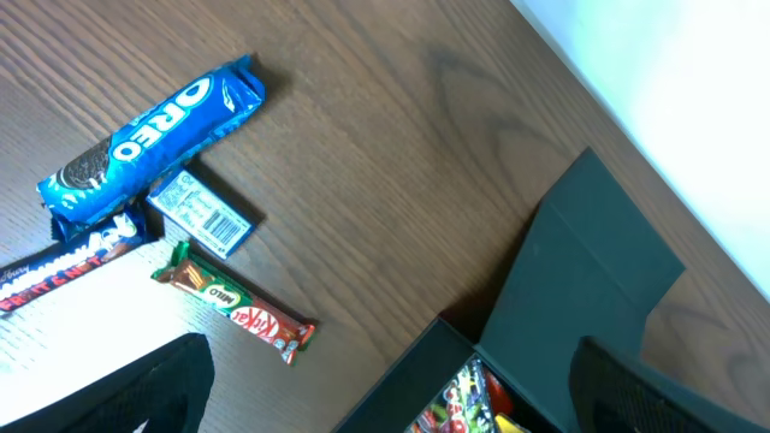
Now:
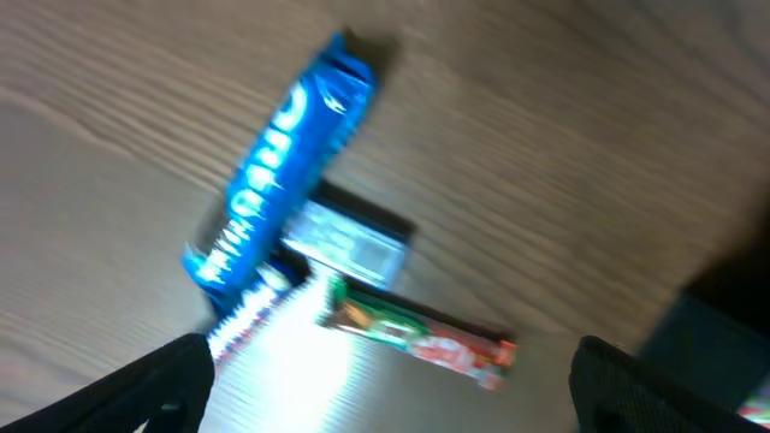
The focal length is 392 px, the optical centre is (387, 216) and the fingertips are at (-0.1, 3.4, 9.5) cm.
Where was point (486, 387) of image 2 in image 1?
[286, 362]
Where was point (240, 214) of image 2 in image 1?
[117, 159]
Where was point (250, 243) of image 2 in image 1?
[117, 186]
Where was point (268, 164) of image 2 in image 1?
[159, 128]
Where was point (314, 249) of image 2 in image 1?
[174, 211]
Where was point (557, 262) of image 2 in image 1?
[365, 273]
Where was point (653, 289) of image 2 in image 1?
[424, 308]
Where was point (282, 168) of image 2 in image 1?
[170, 133]
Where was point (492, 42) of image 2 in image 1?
[357, 105]
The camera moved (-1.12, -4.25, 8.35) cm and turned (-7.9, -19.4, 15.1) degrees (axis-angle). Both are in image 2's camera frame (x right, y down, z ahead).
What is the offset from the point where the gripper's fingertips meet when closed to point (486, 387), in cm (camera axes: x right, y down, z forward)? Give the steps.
Match in image 1: (286, 362)
Lens distortion: small
Without the rotation = (286, 362) rotated by (7.9, 19.4, -15.1) degrees = (453, 305)
Parallax in y = 305 − 387 = -82 px
Pixels from centre = 305 − 216 = 89 px
Depth = (focal length × move down − pixels from centre × move ahead) ÷ parallax = (392 × (-4.25) − 89 × 8.35) ÷ (-82) = (-1666 − 743.15) ÷ (-82) = -2409.15 ÷ (-82) = 29.4 cm
Right of the camera = (x − centre x) × depth ÷ focal length = (486 − 387) × 29.4 ÷ 392 = 7.4 cm
Down from the camera = (y − centre y) × depth ÷ focal length = (387 − 216) × 29.4 ÷ 392 = 12.8 cm
From the fingertips = (right, down, depth) − fingertips = (7.4, 12.8, 29.4) − (-0.1, 3.4, 9.5) = (7.5, 9.4, 19.9) cm
Would closing now pinch that exact spot? no
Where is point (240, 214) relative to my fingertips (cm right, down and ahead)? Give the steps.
Match in image 1: (117, 159)
Lens distortion: small
Without the rotation = (117, 159) rotated by (7.9, 19.4, -15.1) degrees = (266, 163)
Parallax in y = 163 − 214 = -51 px
Pixels from centre = 163 − 216 = -53 px
Depth = (focal length × move down − pixels from centre × move ahead) ÷ parallax = (392 × (-4.25) − (-53) × 8.35) ÷ (-51) = (-1666 − (-442.55)) ÷ (-51) = -1223.45 ÷ (-51) = 24.0 cm
Right of the camera = (x − centre x) × depth ÷ focal length = (240 − 387) × 24.0 ÷ 392 = -9.0 cm
Down from the camera = (y − centre y) × depth ÷ focal length = (214 − 216) × 24.0 ÷ 392 = -0.1 cm
From the fingertips = (right, down, depth) − fingertips = (-9.0, -0.1, 24.0) − (-0.1, 3.4, 9.5) = (-8.9, -3.5, 14.5) cm
Would closing now pinch that exact spot? no
